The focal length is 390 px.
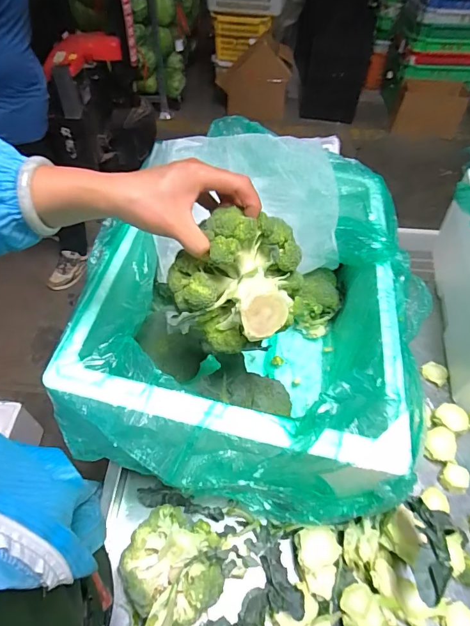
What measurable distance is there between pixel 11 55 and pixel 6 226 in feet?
3.771

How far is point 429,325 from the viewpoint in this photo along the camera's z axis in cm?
81.5

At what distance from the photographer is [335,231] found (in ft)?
2.166

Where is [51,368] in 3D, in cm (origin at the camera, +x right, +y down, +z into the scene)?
(-20.8, 6.2, 43.2)

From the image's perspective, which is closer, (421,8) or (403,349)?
(403,349)

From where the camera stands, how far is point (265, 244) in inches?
15.28

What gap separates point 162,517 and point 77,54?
201.3cm

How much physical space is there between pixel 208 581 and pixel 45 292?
1563 millimetres

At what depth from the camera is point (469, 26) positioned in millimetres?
2142

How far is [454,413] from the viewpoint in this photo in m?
0.677

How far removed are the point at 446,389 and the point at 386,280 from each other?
0.954 ft

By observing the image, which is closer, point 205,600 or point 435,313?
point 205,600

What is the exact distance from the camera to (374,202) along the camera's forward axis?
69.2 centimetres

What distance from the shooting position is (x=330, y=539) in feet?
1.785

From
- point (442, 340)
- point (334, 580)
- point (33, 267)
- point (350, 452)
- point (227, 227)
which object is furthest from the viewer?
point (33, 267)

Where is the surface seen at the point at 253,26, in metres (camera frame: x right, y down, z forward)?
(0.108, -1.760, 2.340)

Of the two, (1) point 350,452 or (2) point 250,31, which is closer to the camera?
(1) point 350,452

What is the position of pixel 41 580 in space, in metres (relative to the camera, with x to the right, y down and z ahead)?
(-0.117, 0.160, 0.234)

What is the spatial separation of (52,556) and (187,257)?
0.841ft

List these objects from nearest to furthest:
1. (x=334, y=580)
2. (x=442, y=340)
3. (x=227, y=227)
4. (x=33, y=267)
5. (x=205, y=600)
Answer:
1. (x=227, y=227)
2. (x=205, y=600)
3. (x=334, y=580)
4. (x=442, y=340)
5. (x=33, y=267)

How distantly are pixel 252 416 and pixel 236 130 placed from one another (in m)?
0.498

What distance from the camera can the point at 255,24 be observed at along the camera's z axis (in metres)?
2.330

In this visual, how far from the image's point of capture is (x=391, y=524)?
54.5 centimetres
